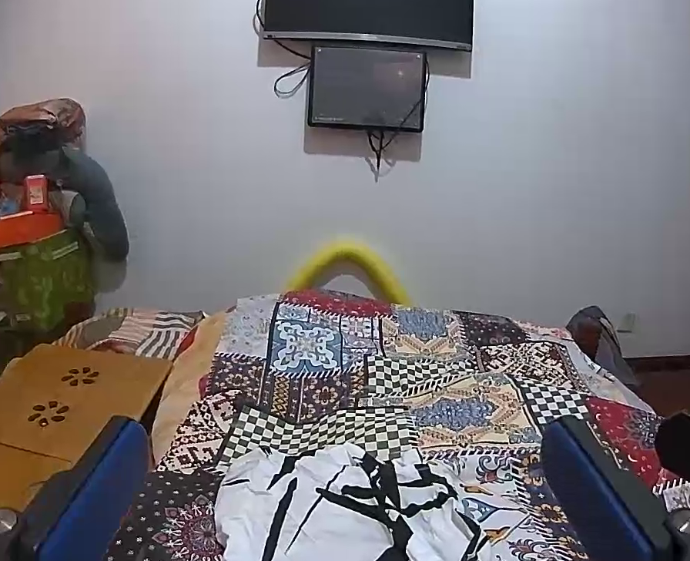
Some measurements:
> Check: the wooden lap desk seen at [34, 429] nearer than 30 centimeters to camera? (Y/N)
N
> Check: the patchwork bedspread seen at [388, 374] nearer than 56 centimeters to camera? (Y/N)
N
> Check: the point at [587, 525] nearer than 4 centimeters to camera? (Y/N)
N
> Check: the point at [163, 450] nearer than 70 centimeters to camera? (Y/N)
Y
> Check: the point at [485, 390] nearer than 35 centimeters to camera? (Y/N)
N
